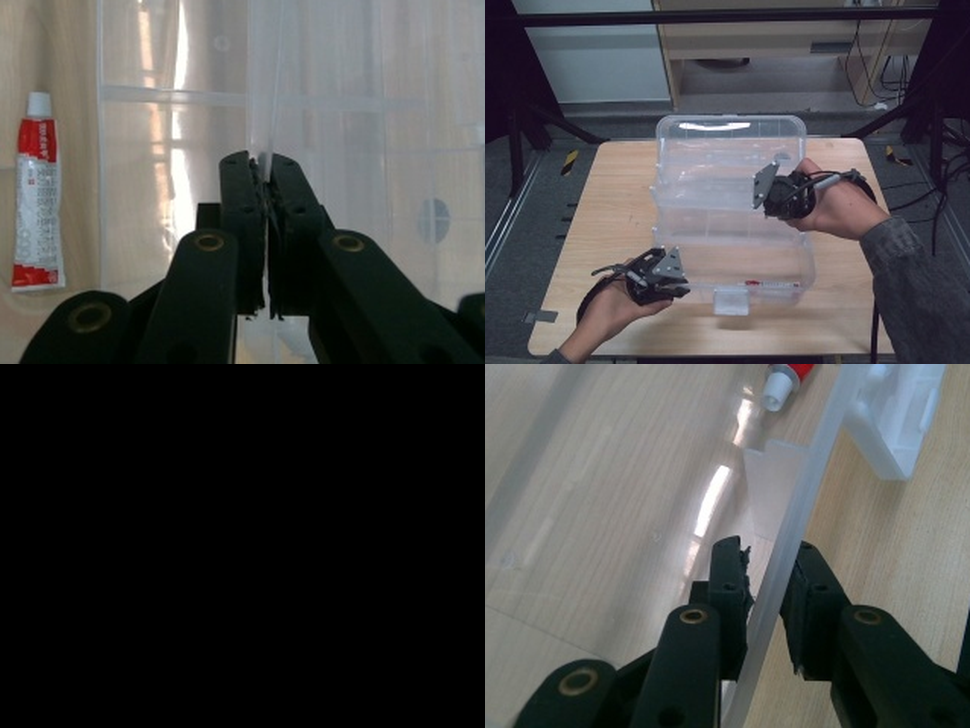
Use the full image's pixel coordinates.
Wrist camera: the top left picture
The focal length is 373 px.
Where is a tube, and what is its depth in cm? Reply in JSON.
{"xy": [38, 192], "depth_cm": 24.8}
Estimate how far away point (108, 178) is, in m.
0.280
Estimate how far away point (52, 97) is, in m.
0.266
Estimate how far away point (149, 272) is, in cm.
29.0
